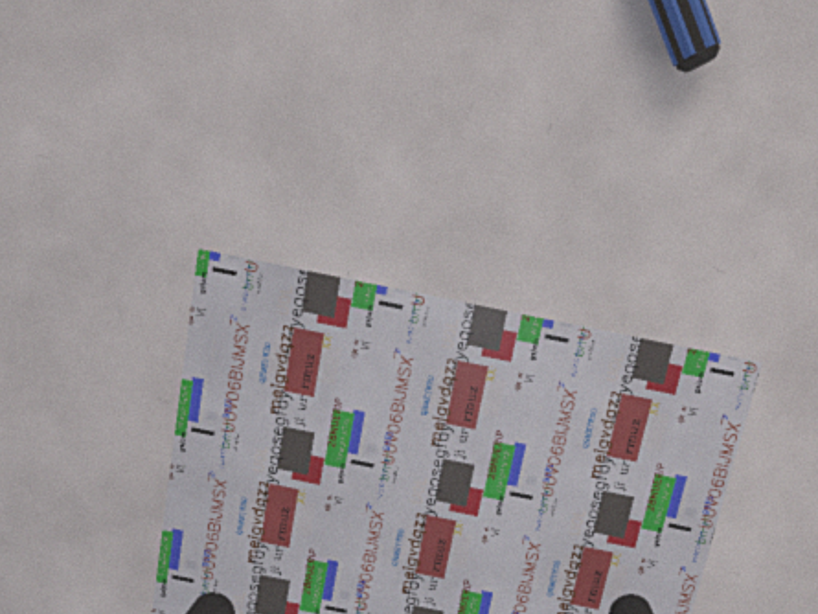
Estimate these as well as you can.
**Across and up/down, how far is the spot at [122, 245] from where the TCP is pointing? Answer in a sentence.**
Aligning the claw with the spot at [122, 245] in the end effector's frame takes 17.0 cm to the left and 7.4 cm up.

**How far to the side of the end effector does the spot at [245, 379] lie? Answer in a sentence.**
With respect to the gripper tips, the lateral displacement of the spot at [245, 379] is 11.0 cm to the left.

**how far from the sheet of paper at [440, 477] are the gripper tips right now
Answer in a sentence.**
From the end effector fingertips to the sheet of paper it is 22.6 cm.

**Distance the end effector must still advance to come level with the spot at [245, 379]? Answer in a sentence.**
Along where the gripper points, the separation between its tips and the spot at [245, 379] is 22.2 cm.

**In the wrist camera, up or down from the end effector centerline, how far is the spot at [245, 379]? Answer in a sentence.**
In the wrist camera image, the vertical offset of the spot at [245, 379] from the gripper's pointing line is 0.3 cm up.

